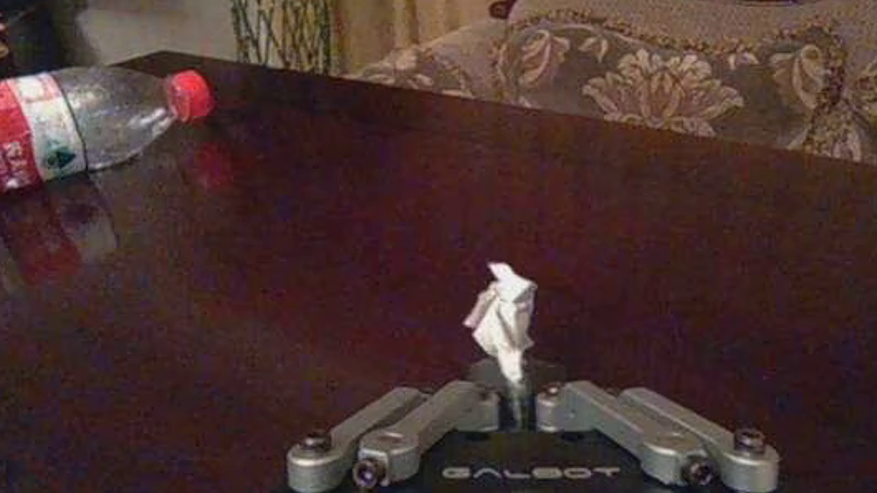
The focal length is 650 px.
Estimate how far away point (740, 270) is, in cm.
28.7
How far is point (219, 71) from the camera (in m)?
0.611
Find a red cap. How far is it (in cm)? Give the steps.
Location: (189, 90)
Edge pixels: (181, 71), (197, 118)
Span in pixels = √((197 − 181)² + (118 − 71)²) = 50 px
Real span ≈ 3.4 cm
Depth = focal length × real span ÷ span in pixels = 650 × 3.4 ÷ 50 = 44.2 cm
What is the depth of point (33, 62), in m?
2.028
